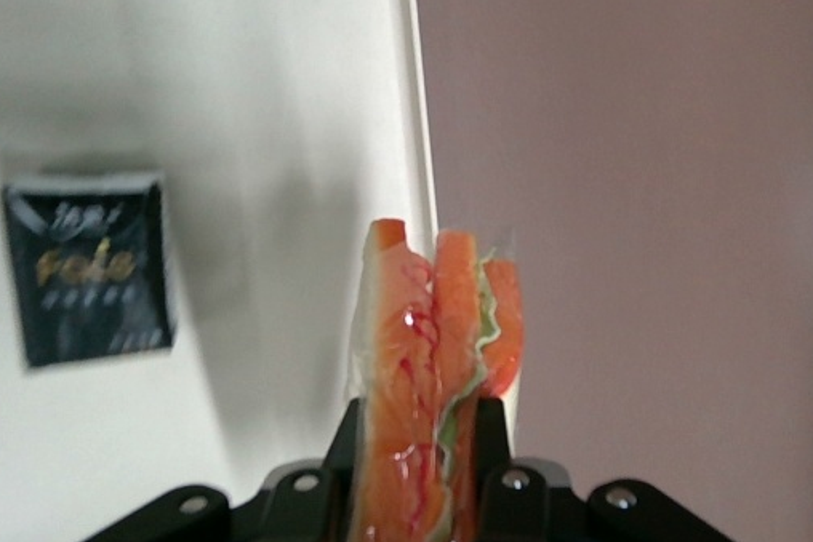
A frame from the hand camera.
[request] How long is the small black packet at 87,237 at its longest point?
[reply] about 0.071m
